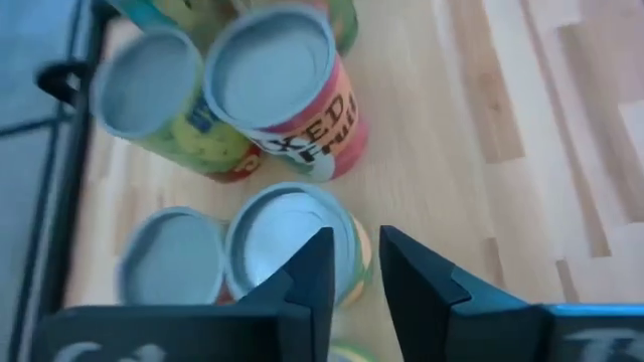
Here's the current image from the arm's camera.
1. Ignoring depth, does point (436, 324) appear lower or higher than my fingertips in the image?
lower
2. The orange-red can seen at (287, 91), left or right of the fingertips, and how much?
left by 2.7 centimeters
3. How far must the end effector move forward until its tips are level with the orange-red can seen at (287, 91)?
5.0 centimeters
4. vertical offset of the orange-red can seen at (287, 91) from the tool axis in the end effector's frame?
up by 4.5 centimeters
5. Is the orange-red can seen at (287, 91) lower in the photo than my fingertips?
no
